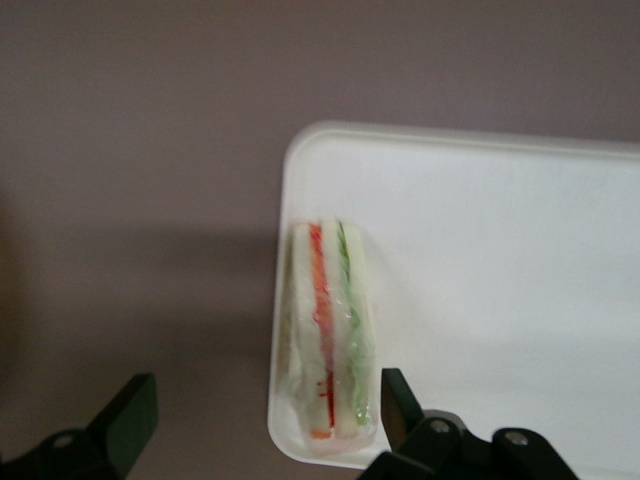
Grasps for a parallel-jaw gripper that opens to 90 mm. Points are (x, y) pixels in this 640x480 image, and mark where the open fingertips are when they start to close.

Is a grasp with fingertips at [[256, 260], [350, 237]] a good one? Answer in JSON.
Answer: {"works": false, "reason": "slips"}

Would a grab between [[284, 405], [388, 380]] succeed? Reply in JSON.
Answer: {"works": true}

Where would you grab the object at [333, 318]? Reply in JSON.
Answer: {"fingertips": [[273, 342], [391, 338]]}

